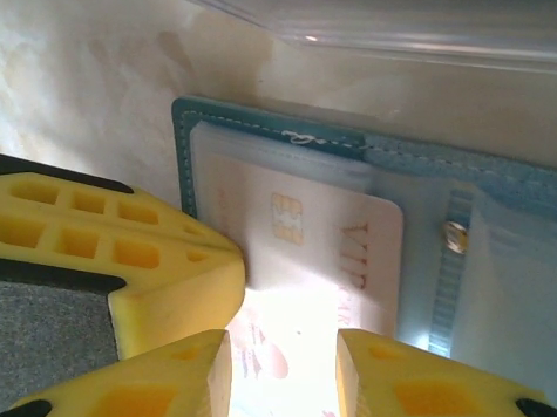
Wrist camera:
Need depth of the card holder seen at 556,312 from the camera. Use cm.
The camera is separated from the card holder seen at 556,312 by 7.6 cm.

If the end effector should aim straight at the card holder seen at 556,312, what in-plane move is needed (cm)?
For the TCP to aim directly at the card holder seen at 556,312, the required in-plane correction is 4.5 cm to the right and 1.9 cm up.

